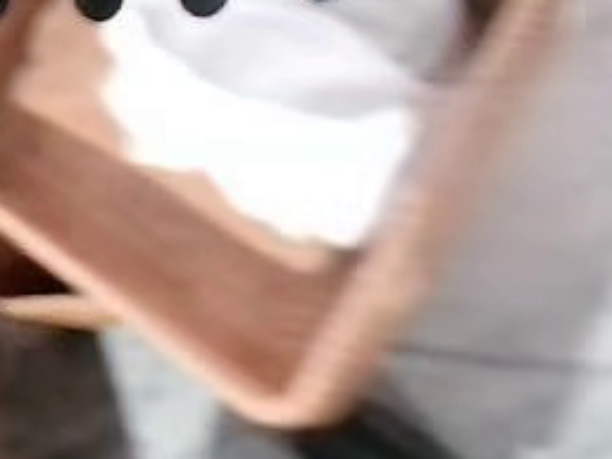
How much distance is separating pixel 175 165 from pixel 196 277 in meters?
0.081

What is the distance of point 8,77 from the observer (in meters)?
0.558

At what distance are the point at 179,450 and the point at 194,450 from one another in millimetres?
12

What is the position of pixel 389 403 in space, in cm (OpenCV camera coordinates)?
(5.6, 12.5, 59.0)

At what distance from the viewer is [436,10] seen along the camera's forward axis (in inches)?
18.71

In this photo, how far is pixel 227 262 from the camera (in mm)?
493

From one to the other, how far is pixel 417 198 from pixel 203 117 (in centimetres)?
17.2

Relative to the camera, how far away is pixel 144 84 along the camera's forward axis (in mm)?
513

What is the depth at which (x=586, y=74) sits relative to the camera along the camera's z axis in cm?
62.4

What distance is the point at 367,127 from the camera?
472 mm

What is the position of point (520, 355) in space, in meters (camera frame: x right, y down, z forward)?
(0.139, 0.085, 0.582)

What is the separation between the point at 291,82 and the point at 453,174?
120 mm

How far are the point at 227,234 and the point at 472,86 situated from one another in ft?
0.597

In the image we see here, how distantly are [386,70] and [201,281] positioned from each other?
0.172 metres

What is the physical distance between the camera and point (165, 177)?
51.9cm

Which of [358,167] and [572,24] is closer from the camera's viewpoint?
[358,167]

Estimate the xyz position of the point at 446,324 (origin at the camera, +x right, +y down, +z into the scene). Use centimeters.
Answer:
(9.6, 6.8, 59.5)

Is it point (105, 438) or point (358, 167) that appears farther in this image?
point (105, 438)

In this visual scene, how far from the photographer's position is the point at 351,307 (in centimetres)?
37.5

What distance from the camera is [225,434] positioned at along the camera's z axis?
0.596 m
